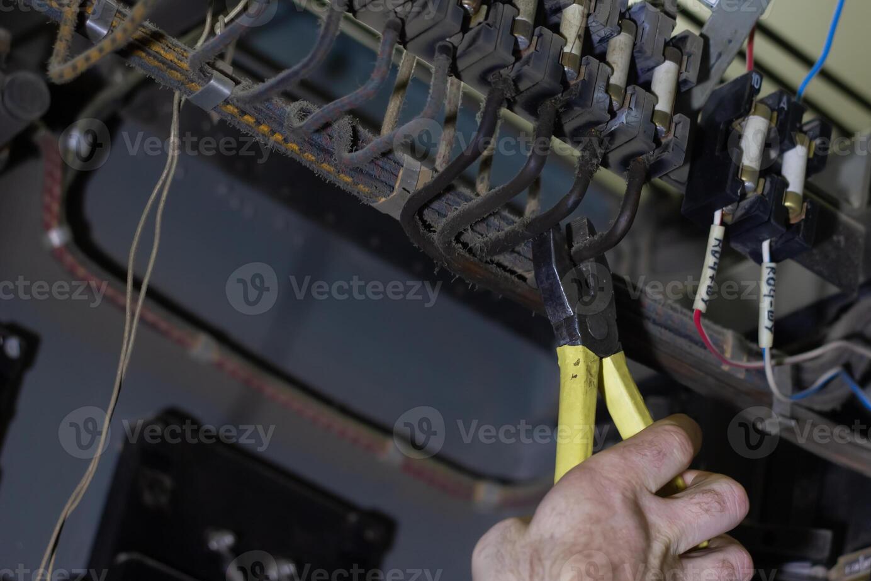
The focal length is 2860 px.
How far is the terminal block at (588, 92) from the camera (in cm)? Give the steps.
Endpoints: (601, 62), (571, 139)
Actual span ≈ 2.5 cm
Span in pixels = √((601 - 571)² + (139 - 62)²) = 83 px
Depth = focal length · actual span / span in pixels = 2860 · 2.5 / 83 = 86.1 cm
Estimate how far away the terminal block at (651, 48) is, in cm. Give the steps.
Endpoints: (641, 0), (651, 80)
Actual span ≈ 2.5 cm
Span in pixels = √((651 - 641)² + (80 - 0)²) = 81 px
Depth = focal length · actual span / span in pixels = 2860 · 2.5 / 81 = 88.3 cm
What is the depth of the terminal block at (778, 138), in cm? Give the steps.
Endpoints: (756, 72), (756, 262)
Actual span ≈ 6.0 cm
Span in pixels = 262 - 72 = 190 px
Depth = focal length · actual span / span in pixels = 2860 · 6.0 / 190 = 90.3 cm
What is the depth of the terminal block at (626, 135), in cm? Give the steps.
Endpoints: (652, 95), (611, 169)
Actual span ≈ 2.6 cm
Span in pixels = √((652 - 611)² + (169 - 95)²) = 85 px
Depth = focal length · actual span / span in pixels = 2860 · 2.6 / 85 = 87.5 cm
